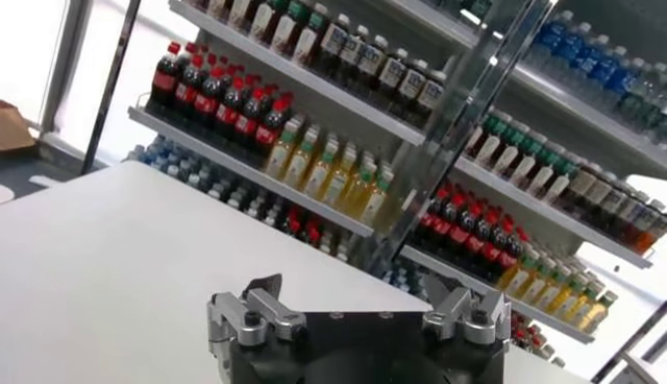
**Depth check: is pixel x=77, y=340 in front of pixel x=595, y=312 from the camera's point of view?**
Yes.

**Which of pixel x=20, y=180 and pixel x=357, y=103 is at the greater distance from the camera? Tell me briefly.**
Pixel x=20, y=180, by depth.

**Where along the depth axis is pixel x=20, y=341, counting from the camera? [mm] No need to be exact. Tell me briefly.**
Estimated at 300 mm.

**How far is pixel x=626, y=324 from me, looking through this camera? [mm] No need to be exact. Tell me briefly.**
Its depth is about 1923 mm.

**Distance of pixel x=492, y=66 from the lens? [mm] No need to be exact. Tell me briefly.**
Estimated at 961 mm.

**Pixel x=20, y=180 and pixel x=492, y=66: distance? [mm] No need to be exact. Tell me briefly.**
About 2039 mm apart.

